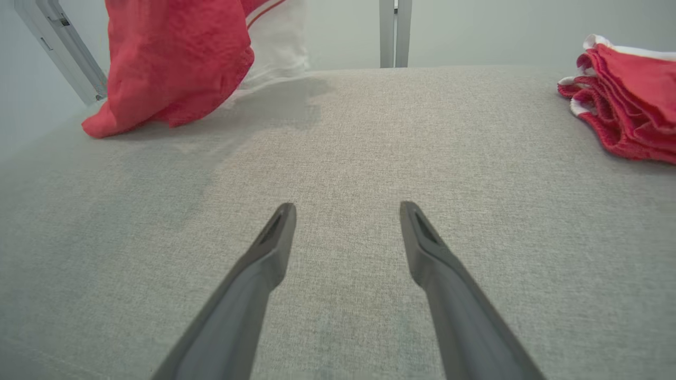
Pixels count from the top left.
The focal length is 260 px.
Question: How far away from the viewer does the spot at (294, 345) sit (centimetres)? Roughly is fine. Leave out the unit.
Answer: 16

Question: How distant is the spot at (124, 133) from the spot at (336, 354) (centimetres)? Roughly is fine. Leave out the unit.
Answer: 39

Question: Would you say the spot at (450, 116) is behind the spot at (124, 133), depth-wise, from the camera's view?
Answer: no

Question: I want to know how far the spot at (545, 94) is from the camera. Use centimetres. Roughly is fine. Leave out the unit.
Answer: 30

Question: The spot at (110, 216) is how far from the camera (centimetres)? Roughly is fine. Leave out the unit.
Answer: 24

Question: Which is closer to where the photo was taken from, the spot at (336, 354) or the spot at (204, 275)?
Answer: spot at (336, 354)

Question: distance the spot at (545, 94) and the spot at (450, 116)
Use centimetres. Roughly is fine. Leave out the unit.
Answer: 13

